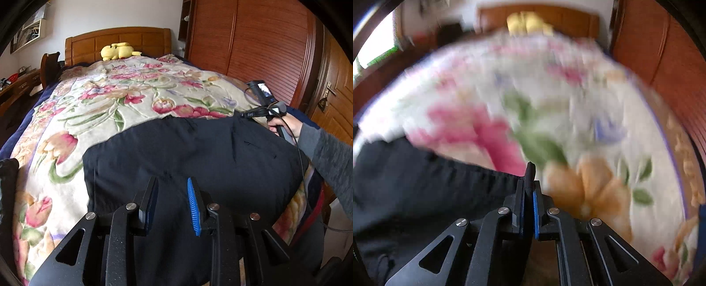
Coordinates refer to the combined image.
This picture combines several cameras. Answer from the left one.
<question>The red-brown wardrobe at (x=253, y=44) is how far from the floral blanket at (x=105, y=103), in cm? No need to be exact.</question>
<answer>Roughly 104 centimetres in a straight line.</answer>
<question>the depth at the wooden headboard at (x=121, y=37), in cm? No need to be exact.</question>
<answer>Its depth is about 113 centimetres.</answer>
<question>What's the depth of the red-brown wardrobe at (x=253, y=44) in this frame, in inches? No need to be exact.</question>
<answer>I'd say 25 inches.</answer>
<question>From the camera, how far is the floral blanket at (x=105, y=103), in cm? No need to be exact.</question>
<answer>I'd say 45 centimetres.</answer>
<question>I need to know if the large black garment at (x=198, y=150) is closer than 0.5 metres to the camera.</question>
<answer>Yes</answer>
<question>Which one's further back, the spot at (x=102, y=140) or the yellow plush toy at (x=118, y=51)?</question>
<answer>The yellow plush toy at (x=118, y=51) is deeper.</answer>
